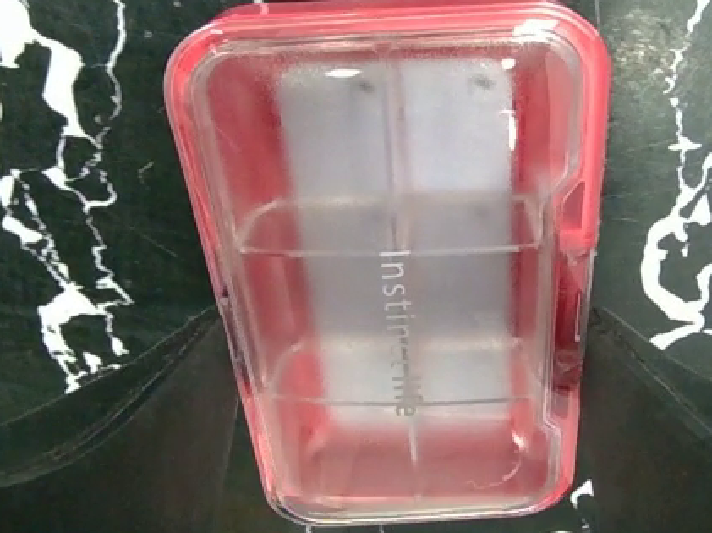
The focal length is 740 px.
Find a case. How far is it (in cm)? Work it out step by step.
Position in the image: (393, 254)
Endpoints: (210, 269), (593, 251)
Apparent span = √((593 - 210)² + (269 - 251)²) = 383 px
Actual span ≈ 7.1 cm
Depth = focal length × actual span / apparent span = 740 × 7.1 / 383 = 13.7 cm
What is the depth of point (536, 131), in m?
0.127
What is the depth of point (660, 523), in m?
0.094
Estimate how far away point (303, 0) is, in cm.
12.5
